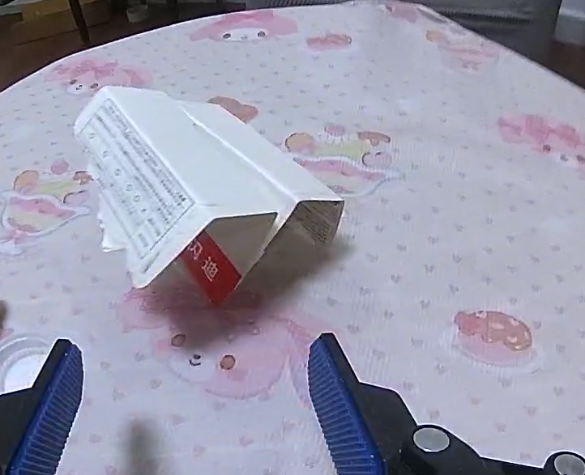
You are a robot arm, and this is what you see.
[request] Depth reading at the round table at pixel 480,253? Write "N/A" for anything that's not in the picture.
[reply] 186 mm
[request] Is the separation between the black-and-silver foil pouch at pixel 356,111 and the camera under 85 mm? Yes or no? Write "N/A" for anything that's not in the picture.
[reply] N/A
